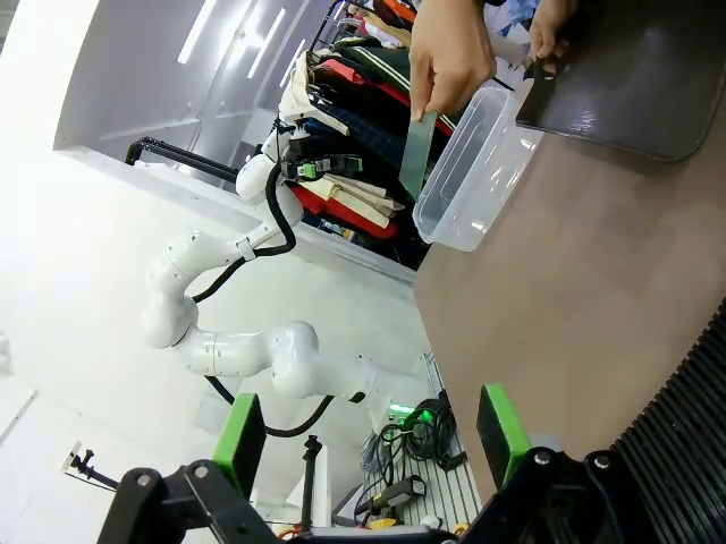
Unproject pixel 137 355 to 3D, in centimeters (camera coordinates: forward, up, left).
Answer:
(221.9, -45.5, 138.5)

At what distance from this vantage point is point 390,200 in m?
2.037

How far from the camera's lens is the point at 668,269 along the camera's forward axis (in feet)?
1.091

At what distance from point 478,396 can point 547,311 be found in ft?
0.551

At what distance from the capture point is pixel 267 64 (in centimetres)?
543.7

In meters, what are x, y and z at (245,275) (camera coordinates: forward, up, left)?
(2.037, 0.027, 0.604)

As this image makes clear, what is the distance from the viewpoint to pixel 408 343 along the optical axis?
87.90 inches

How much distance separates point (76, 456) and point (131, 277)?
5.397 ft

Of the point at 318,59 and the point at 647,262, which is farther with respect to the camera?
the point at 318,59

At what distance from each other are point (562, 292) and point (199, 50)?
3.592 m

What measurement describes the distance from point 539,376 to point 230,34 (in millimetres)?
4230

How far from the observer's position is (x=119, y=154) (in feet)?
8.174

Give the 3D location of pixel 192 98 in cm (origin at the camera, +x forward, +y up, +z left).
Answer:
(340.1, 175.1, 163.6)

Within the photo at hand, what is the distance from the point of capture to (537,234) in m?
0.598

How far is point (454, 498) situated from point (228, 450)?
0.751m

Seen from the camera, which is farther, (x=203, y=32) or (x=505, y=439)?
(x=203, y=32)

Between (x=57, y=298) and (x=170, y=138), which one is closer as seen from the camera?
(x=57, y=298)

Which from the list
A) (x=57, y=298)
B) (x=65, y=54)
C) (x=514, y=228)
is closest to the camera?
(x=514, y=228)

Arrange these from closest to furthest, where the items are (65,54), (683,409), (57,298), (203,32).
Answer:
(683,409) → (65,54) → (57,298) → (203,32)

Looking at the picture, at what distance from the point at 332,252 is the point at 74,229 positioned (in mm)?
1490

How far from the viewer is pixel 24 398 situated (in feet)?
7.362

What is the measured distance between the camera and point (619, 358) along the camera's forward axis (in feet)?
1.176

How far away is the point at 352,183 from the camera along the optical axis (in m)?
1.967
